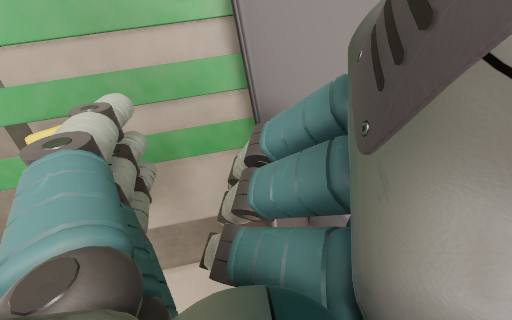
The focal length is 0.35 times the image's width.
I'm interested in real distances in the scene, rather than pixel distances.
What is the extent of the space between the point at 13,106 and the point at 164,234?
1.218m

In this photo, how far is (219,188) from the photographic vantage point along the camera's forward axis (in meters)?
0.329

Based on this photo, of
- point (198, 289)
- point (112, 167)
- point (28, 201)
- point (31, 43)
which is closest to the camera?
point (28, 201)

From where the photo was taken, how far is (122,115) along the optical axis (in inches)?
6.18

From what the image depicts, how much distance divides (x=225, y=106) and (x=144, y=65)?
11.2 cm

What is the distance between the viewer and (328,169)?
7.4 cm

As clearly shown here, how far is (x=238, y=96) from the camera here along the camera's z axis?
0.277 m

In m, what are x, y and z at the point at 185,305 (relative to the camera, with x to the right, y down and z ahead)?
(-0.415, 0.856, 1.150)

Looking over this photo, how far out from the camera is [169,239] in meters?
1.306

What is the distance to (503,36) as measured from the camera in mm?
19

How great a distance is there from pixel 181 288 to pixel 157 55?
56.29 inches

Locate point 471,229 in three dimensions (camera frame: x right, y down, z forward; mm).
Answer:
(26, 8, 24)

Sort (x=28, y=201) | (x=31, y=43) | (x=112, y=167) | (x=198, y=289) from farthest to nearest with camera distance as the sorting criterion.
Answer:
(x=198, y=289), (x=31, y=43), (x=112, y=167), (x=28, y=201)

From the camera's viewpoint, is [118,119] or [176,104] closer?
[118,119]

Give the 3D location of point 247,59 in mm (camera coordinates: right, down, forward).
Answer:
(-10, -122, 237)

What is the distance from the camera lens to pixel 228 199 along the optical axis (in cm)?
14.6

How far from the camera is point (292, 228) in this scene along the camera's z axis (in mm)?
77

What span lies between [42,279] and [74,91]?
292 millimetres

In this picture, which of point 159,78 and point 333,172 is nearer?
point 333,172

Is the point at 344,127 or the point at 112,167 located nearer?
the point at 344,127

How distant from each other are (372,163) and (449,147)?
0.044ft

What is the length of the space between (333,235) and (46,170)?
11.0 centimetres

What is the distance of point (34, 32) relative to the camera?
0.723 feet
